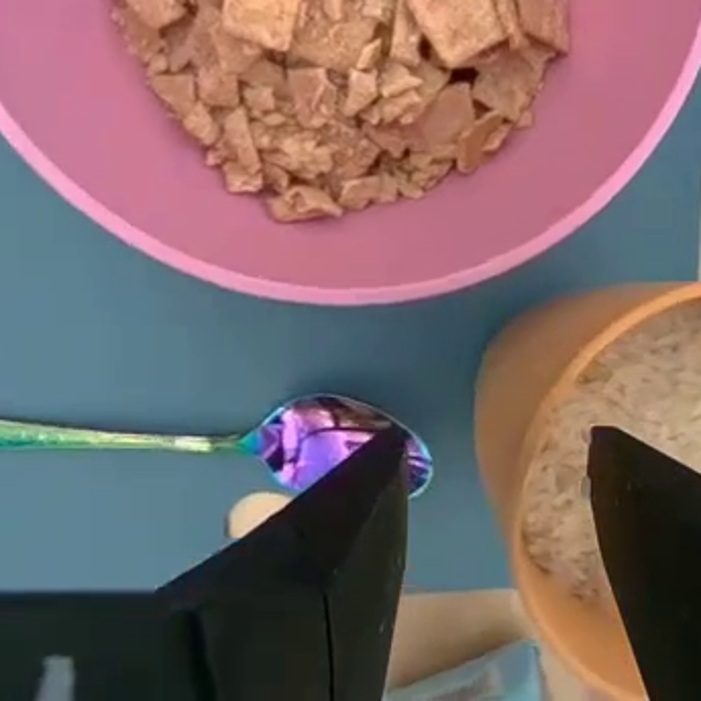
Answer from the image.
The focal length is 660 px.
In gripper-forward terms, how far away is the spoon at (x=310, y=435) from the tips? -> 0.080 meters.
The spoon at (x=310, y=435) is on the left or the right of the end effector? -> Left.
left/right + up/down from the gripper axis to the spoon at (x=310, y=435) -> 0.050 meters left, 0.041 meters down.
